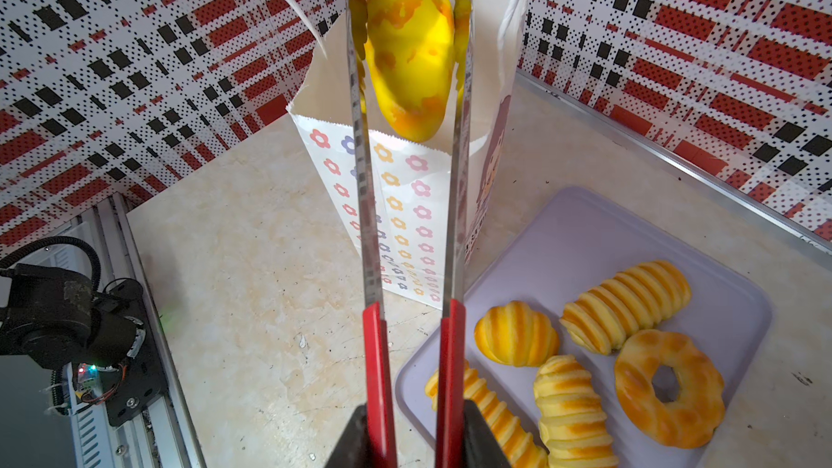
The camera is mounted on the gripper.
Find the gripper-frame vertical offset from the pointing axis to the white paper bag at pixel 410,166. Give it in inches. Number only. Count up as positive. 1.8
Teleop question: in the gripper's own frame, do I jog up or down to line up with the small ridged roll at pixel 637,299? down
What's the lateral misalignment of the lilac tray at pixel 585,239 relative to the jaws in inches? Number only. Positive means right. 9.3
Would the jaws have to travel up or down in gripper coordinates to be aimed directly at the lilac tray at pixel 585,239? down
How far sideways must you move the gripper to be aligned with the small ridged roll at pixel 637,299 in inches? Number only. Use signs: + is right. 9.7
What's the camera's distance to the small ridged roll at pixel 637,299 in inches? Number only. 13.3
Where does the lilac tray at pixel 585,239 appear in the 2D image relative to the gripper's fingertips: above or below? above
